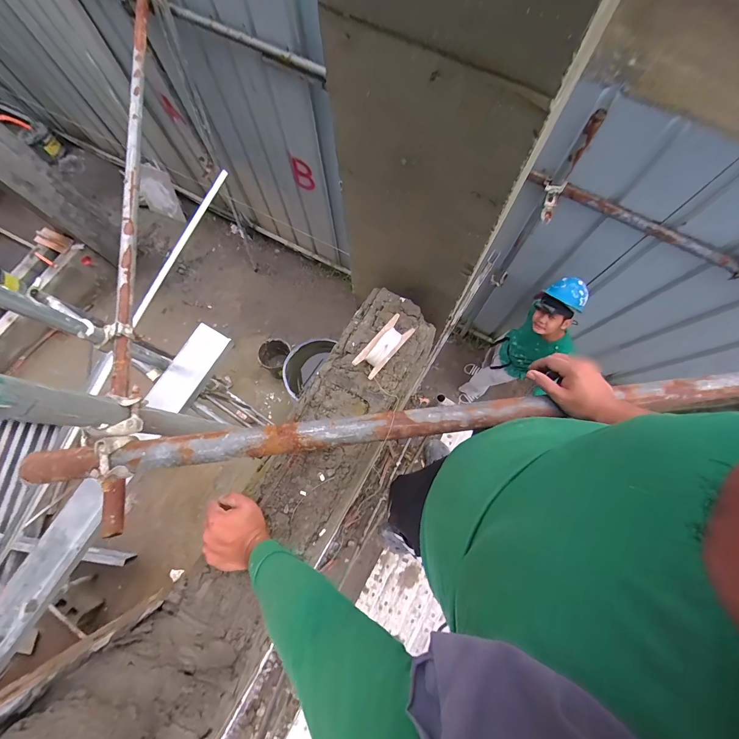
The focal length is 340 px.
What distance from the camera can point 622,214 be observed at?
1.40 m

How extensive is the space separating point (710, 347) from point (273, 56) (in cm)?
274.6

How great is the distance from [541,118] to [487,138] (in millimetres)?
87

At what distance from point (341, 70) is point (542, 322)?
151.8 cm

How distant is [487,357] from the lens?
8.478ft

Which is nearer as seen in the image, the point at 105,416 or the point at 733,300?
the point at 105,416

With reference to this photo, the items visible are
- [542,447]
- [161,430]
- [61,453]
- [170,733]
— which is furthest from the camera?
[161,430]

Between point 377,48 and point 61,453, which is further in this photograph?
point 61,453

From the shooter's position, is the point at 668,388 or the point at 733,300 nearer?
the point at 668,388

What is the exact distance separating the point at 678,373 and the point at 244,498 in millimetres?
2677

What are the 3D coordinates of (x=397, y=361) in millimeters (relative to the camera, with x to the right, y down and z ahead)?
(61, -18, 743)

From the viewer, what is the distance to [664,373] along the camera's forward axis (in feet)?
7.26

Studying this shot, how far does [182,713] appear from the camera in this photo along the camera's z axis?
1.533ft

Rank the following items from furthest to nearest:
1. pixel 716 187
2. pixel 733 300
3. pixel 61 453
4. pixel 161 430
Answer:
1. pixel 733 300
2. pixel 716 187
3. pixel 161 430
4. pixel 61 453

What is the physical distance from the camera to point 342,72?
0.46 m

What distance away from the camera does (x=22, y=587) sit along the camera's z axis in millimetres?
1171

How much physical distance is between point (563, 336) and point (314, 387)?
5.223ft

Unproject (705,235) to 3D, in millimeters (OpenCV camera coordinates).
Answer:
(1307, -520, 1325)

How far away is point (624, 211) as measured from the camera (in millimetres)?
1383

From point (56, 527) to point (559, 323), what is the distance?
7.252ft

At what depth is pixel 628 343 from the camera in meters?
2.14

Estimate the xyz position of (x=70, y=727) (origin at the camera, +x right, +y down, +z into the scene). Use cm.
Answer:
(-33.0, 39.5, 37.6)

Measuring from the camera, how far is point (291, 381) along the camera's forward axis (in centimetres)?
243.4
